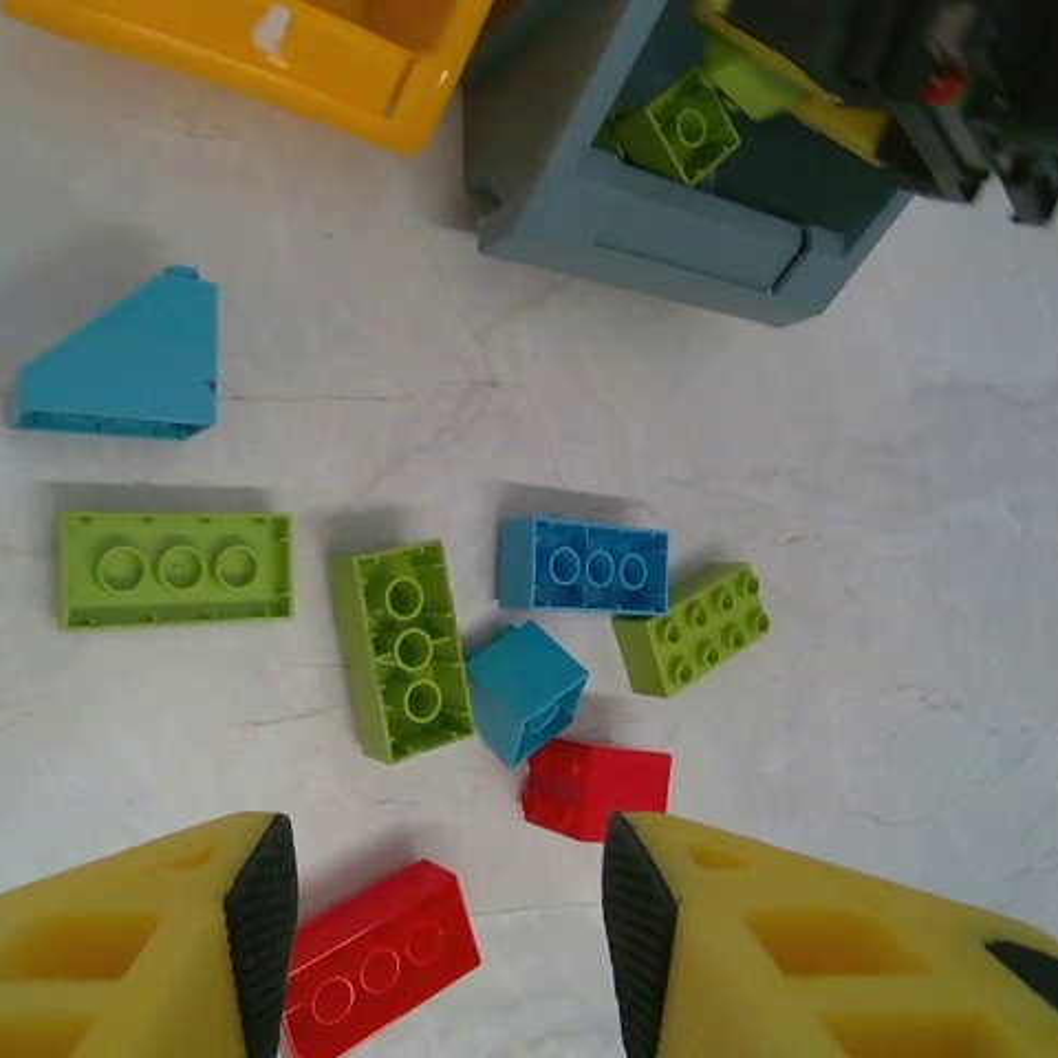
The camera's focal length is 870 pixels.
(1) which is deeper the lime brick at column 713, row 618 or the orange bin at column 371, row 67
Reply in plain English.
Solution: The more distant is the lime brick.
(2) I'd like the distance from the camera to the red lego at column 380, row 953. Roughly is fine. Reply in plain English.
Solution: Maybe 10 inches.
(3) Please give distance of the lime brick at column 713, row 618 from the orange bin at column 371, row 67. Roughly is fine. Reply in plain English.
Solution: Estimated: 9 inches.
(4) Verify: width of the lime brick at column 713, row 618 > 3 inches?
Solution: no
